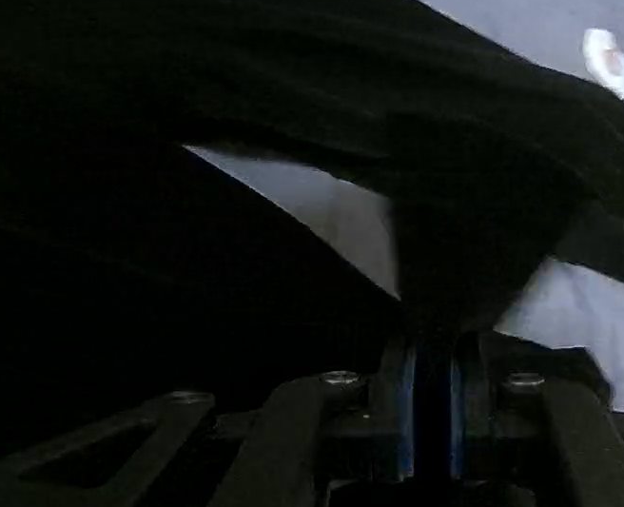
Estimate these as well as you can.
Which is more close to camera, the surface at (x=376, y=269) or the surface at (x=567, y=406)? The surface at (x=567, y=406)
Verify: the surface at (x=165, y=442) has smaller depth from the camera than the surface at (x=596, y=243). Yep
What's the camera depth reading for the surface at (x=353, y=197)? 37.0 centimetres
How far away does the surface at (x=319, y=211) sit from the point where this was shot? 35.6 centimetres
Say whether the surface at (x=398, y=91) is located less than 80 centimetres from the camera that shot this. Yep
